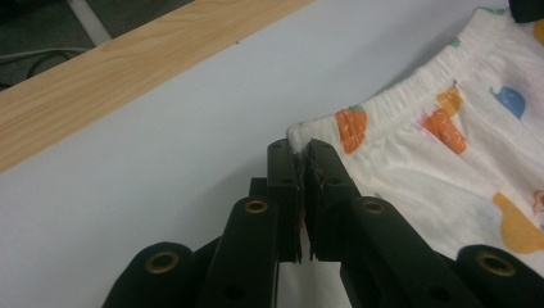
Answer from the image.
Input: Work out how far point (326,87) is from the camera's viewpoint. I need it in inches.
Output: 7.5 inches.
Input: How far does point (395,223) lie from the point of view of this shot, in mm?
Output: 65 millimetres.
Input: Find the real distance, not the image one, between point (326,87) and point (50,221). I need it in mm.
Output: 181 millimetres.
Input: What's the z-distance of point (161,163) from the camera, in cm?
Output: 16.4 centimetres.
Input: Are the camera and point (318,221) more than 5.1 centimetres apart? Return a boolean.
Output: True
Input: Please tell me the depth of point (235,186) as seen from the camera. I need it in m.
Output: 0.156 metres.
